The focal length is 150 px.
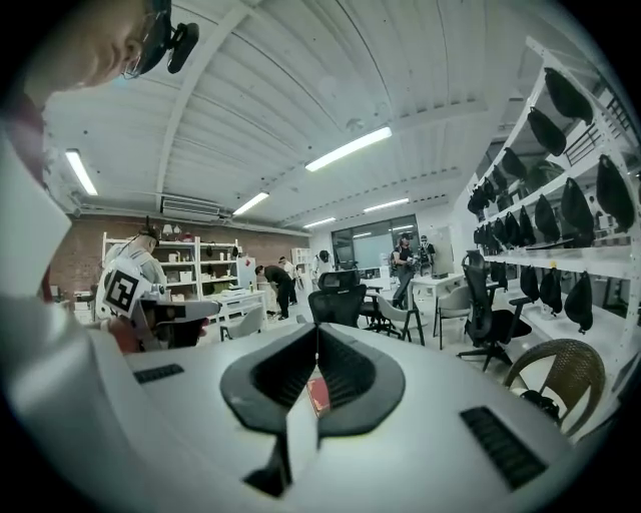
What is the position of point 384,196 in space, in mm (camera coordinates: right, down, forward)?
(1733, -1436, 3742)

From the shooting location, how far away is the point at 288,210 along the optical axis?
445.6 centimetres

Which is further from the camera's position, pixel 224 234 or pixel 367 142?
pixel 224 234

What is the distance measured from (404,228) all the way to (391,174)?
2.127 metres

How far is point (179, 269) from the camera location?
2.757 meters

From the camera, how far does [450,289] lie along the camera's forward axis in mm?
3297

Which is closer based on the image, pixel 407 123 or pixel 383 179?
pixel 407 123

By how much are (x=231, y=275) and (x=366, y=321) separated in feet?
11.406

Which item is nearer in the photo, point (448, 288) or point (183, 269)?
point (183, 269)

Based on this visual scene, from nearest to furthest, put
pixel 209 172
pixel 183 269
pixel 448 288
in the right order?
pixel 209 172, pixel 183 269, pixel 448 288

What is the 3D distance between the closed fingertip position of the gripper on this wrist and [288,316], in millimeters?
3725

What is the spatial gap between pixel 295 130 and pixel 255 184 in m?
1.559

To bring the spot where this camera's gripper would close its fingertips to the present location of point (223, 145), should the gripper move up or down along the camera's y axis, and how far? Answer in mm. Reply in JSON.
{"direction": "up", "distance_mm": 1522}

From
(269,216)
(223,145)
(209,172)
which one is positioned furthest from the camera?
(269,216)

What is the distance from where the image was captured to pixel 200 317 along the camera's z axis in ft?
0.649

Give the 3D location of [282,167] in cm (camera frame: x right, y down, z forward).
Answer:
(-64.3, -145.7, 243.2)

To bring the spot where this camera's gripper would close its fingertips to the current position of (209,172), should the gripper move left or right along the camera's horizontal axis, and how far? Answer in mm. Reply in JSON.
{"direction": "left", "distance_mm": 1919}

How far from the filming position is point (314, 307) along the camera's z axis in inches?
45.19

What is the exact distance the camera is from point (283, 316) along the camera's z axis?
3334 millimetres

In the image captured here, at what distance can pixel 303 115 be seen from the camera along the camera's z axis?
144.0 centimetres

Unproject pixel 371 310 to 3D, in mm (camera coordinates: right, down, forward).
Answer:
(719, 832, 1958)

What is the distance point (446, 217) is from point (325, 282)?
4.630m

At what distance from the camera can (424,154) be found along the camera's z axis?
214.9 centimetres

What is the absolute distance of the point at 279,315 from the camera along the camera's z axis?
3.396 meters

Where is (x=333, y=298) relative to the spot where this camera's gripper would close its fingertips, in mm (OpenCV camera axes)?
(115, 326, 1057)

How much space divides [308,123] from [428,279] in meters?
2.784

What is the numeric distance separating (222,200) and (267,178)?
1.449 m
